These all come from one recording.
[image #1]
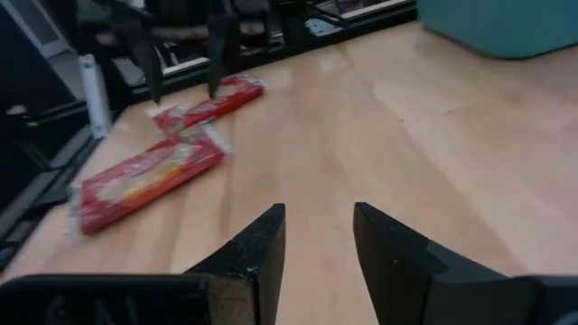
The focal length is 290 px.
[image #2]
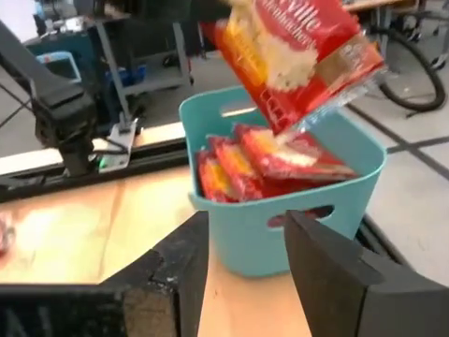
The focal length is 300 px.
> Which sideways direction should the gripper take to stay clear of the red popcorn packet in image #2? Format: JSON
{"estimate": "left"}
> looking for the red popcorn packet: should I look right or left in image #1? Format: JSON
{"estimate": "left"}
